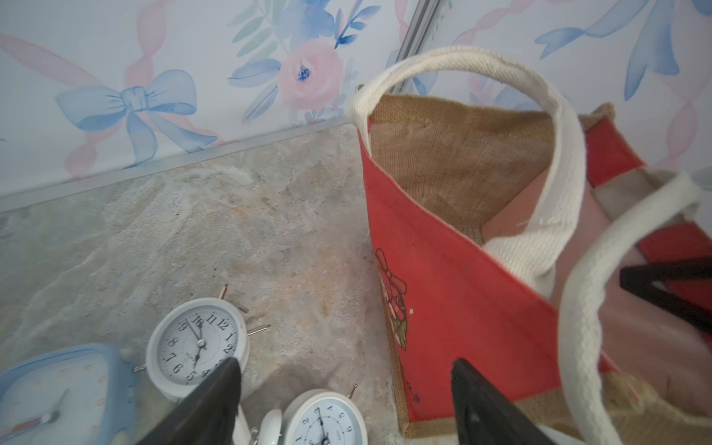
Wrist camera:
Input: distance camera the spot at (x=257, y=398)
Measure in inches.
Output: 10.2 in
Input: What is the direct line distance between the spot at (x=554, y=115) and the spot at (x=347, y=66) in inches?
Output: 16.7 in
Input: how far away is the spot at (x=347, y=66) from the camera in this shot
Measure in inches.
Output: 19.4 in
